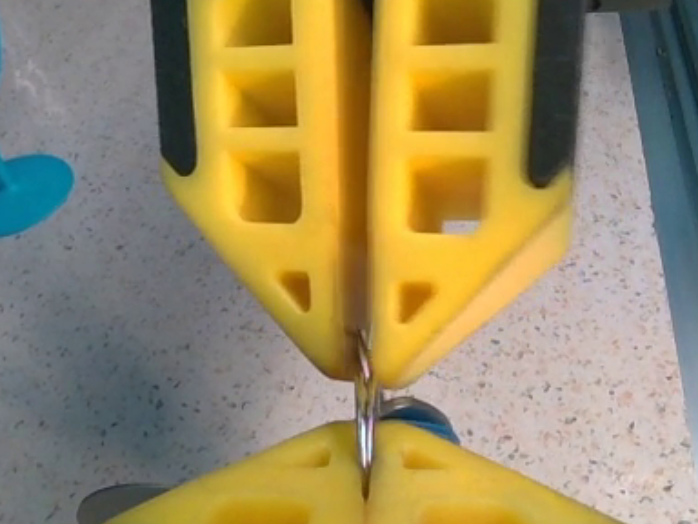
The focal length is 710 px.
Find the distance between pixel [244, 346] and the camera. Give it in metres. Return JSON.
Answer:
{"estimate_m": 0.344}
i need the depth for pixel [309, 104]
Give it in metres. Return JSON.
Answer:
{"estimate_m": 0.090}
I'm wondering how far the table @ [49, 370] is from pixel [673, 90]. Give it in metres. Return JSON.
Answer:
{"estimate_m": 0.397}
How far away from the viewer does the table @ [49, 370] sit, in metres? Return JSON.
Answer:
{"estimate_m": 0.348}
